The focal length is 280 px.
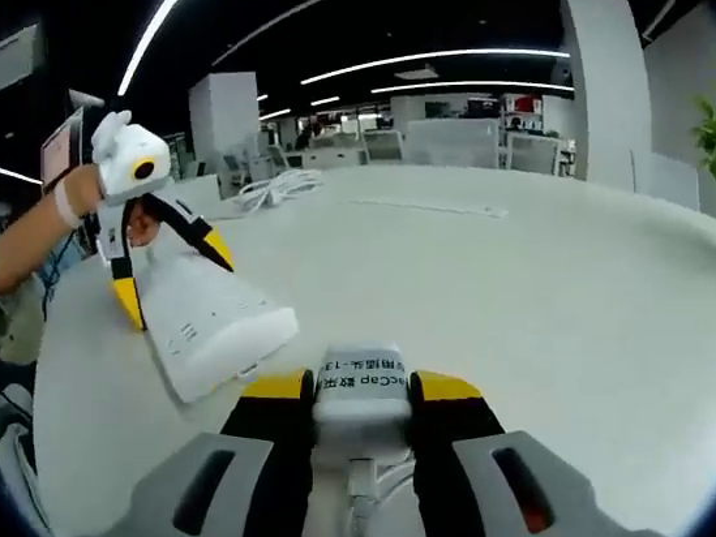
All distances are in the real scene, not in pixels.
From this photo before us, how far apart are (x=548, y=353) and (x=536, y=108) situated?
5554 millimetres

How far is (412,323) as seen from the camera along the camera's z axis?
0.592 ft

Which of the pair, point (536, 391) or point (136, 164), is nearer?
point (536, 391)

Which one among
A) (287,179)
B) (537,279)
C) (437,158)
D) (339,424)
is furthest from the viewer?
(437,158)

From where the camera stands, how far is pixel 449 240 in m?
0.302

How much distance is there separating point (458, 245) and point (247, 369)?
0.238 metres

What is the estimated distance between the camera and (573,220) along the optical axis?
12.65 inches

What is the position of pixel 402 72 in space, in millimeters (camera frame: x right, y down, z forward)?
(847, -3786, 4304)

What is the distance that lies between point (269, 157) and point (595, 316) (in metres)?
3.809

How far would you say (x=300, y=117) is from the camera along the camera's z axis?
4.937 m

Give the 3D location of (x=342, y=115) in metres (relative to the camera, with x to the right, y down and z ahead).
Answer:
(-0.324, -3.054, 4.902)

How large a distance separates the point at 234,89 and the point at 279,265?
4713mm

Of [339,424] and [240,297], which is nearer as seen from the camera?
[339,424]

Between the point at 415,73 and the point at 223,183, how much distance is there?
13.146 ft

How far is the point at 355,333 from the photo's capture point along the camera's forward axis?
0.180 metres

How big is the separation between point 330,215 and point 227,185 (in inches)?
155.78

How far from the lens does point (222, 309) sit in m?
0.158

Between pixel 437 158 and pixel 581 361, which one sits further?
pixel 437 158

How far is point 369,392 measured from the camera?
0.293 feet

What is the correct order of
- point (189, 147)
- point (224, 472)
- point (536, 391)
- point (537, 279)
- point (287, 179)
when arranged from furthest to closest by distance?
point (189, 147), point (287, 179), point (537, 279), point (536, 391), point (224, 472)

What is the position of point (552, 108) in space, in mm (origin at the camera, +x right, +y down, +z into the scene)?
(3511, -2845, 3424)

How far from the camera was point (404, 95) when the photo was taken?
4574 mm

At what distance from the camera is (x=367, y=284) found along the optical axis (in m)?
0.234
